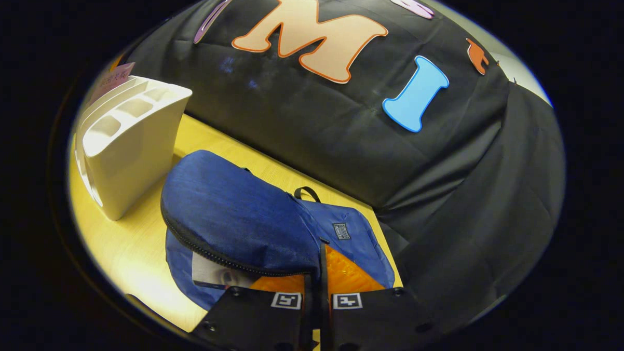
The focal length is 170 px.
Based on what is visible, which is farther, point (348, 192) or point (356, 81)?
point (348, 192)

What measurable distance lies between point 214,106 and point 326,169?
0.469 m

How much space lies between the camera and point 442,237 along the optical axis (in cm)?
53.4

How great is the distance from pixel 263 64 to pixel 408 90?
431 mm

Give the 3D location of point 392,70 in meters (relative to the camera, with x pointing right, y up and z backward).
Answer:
(0.224, 0.342, -0.345)

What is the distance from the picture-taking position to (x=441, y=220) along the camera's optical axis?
57.5 centimetres

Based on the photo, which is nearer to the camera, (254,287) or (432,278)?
(254,287)

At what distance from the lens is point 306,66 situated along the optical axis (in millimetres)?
362

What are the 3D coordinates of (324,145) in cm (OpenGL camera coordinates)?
(3.7, 10.5, -50.5)

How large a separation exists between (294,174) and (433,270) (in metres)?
0.792

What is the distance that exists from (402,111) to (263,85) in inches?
16.61

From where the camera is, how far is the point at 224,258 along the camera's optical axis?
0.089 m

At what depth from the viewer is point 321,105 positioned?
43.2cm

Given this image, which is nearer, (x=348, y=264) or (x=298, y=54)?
(x=348, y=264)

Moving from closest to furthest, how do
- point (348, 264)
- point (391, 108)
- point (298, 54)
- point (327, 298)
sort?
point (327, 298) < point (348, 264) < point (298, 54) < point (391, 108)

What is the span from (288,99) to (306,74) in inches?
3.82

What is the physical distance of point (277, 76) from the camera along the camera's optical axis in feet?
1.265

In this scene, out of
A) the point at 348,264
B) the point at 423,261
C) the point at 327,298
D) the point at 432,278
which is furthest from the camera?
the point at 423,261

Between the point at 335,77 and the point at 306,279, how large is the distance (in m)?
0.481

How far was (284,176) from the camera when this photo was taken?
51.2 centimetres

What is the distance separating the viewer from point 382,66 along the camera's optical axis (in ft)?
1.116

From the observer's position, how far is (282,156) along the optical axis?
1.783 ft

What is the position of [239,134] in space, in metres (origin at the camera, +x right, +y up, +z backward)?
(-0.245, 0.157, -0.508)
